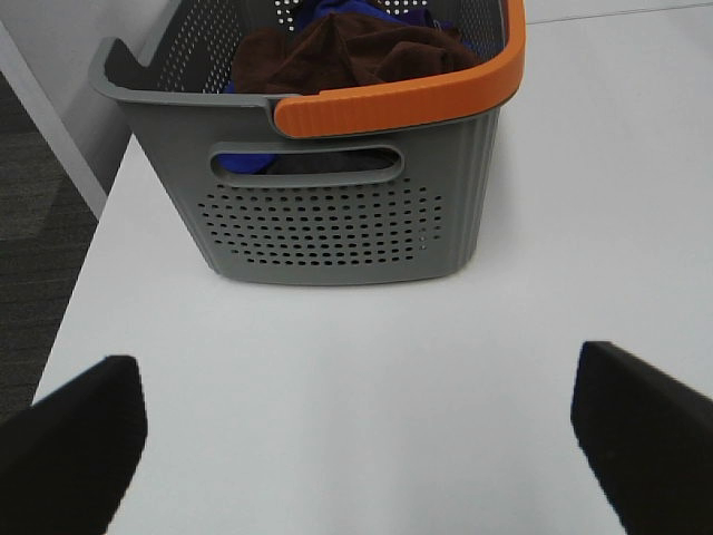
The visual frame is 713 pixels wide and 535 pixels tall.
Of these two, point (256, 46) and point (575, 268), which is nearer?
point (575, 268)

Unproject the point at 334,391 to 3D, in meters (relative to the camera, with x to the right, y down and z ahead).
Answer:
(-0.014, 0.105, 0.388)

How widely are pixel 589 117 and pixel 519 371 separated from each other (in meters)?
0.305

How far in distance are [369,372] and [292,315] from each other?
0.262 ft

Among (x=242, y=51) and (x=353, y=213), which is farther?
(x=242, y=51)

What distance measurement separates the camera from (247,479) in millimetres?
354

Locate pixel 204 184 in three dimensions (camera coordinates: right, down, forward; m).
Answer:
(-0.099, -0.039, 0.364)

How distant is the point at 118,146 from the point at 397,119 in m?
0.458

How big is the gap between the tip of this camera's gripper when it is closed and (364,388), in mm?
276

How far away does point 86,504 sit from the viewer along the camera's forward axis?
9.7 cm

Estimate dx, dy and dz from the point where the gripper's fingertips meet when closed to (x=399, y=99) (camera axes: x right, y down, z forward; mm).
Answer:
(24, -108, 171)

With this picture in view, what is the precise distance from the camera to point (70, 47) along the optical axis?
1.837ft

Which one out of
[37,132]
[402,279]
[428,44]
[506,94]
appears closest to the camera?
[506,94]

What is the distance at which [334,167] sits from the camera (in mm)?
377

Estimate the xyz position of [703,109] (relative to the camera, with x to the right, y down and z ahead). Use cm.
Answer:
(34.7, -13.3, 55.2)

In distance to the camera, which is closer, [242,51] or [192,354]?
[192,354]

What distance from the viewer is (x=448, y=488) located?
1.111 feet

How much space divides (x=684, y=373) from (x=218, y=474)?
1.036ft

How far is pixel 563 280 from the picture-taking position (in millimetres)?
432

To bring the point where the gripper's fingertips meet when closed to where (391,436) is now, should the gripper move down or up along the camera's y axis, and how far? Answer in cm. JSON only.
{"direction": "down", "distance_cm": 9.5}

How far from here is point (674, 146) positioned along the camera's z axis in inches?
20.49

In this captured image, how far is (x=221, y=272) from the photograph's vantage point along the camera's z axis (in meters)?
0.453

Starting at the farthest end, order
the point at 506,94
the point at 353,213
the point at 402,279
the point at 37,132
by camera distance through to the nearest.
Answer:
the point at 37,132, the point at 402,279, the point at 353,213, the point at 506,94

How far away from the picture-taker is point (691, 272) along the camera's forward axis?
0.427 meters

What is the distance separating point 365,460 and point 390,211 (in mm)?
163

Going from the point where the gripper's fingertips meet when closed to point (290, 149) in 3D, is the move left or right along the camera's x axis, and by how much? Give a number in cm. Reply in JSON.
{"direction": "left", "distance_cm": 3.7}

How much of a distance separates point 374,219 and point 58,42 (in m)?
0.387
